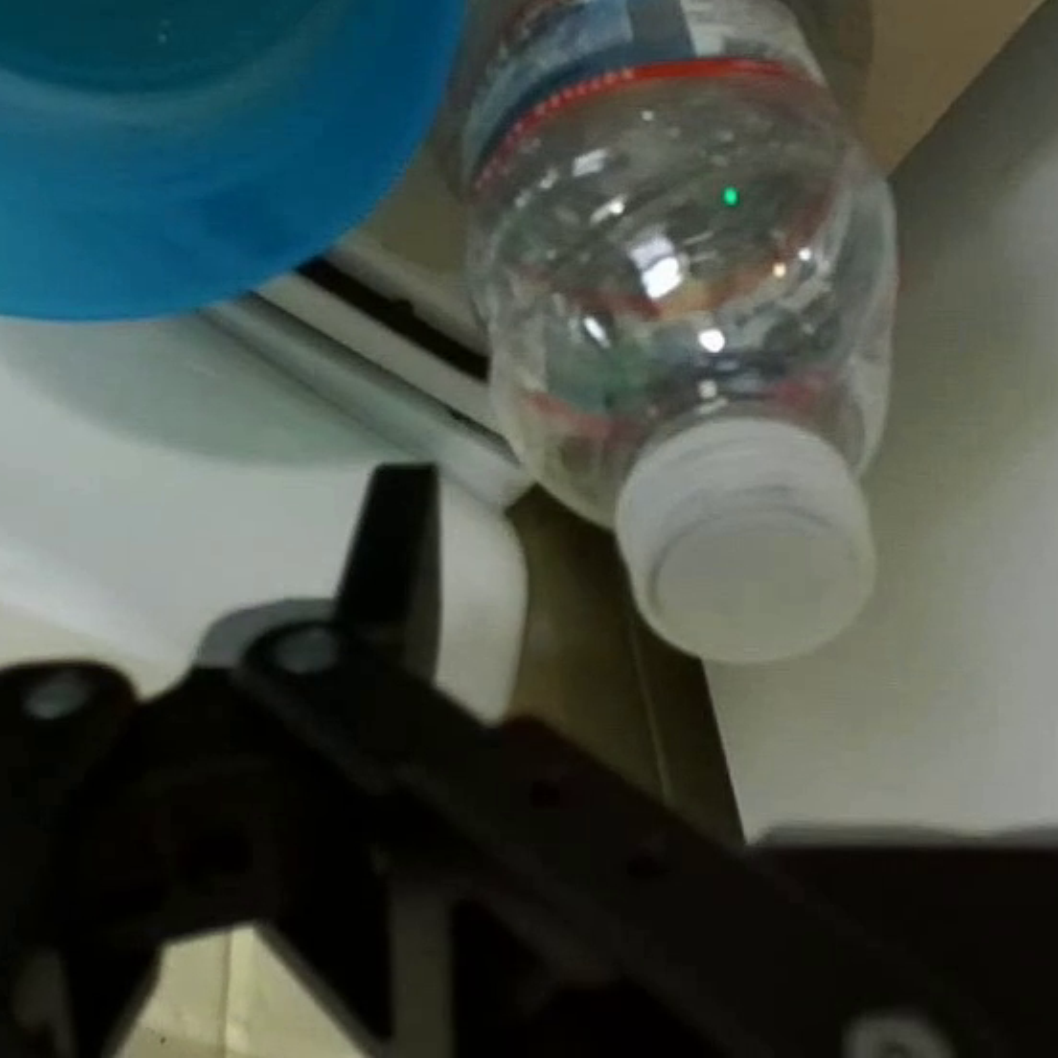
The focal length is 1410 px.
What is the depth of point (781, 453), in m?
0.178
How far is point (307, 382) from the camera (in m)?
0.400
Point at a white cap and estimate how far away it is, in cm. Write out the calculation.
Pixel: (736, 514)
Endpoints: (627, 561), (867, 517)
Apparent span = sqrt((867 - 627)**2 + (561 - 517)**2) = 244 px
Actual span ~ 3.1 cm
Depth = focal length * actual span / apparent span = 1410 * 3.1 / 244 = 17.9 cm
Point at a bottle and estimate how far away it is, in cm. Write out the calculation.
Pixel: (677, 198)
Endpoints: (472, 294), (893, 231)
Apparent span = sqrt((893 - 472)**2 + (294 - 231)**2) = 426 px
Actual span ~ 6.3 cm
Depth = focal length * actual span / apparent span = 1410 * 6.3 / 426 = 20.9 cm
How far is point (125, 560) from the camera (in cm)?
34.0
